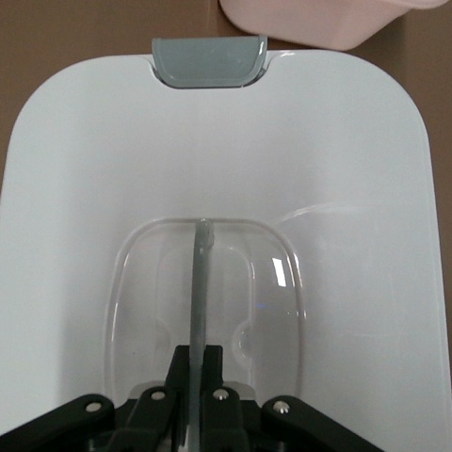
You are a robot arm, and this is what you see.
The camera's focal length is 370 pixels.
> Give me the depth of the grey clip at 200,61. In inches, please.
about 7.7 inches
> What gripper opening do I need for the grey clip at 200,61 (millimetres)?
about 25 millimetres
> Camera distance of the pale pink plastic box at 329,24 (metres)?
about 0.392 metres
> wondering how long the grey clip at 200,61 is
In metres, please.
about 0.058 metres
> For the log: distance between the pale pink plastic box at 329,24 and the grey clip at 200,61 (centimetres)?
about 27.1 centimetres
